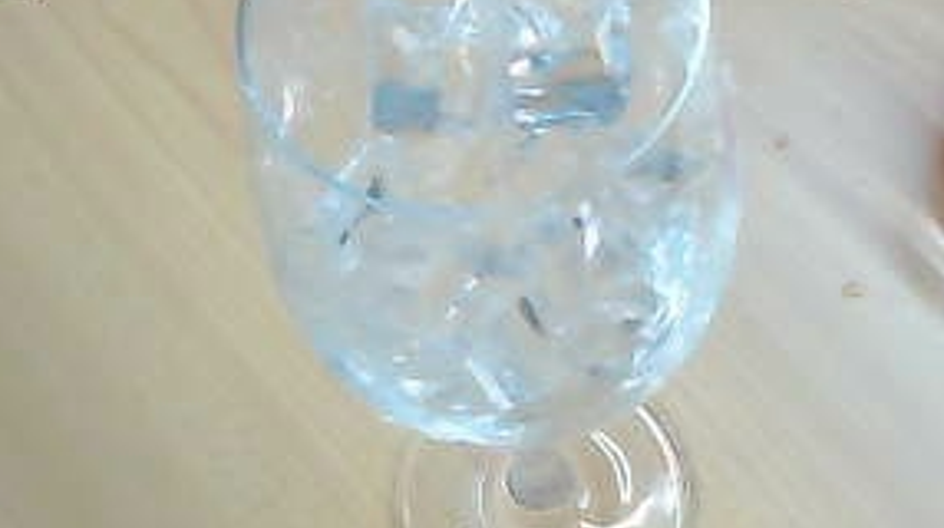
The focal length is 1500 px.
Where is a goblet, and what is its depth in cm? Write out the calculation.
Position in the image: (493, 160)
Edge pixels: (278, 282), (737, 206)
Apparent size = √((737 − 278)² + (282 − 206)²) = 465 px
Real size ≈ 7.2 cm
Distance from the camera = focal length × real size / apparent size = 1500 × 7.2 / 465 = 23.2 cm
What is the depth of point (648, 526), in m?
0.366
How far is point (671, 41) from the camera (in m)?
0.217
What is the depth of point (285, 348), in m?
0.400
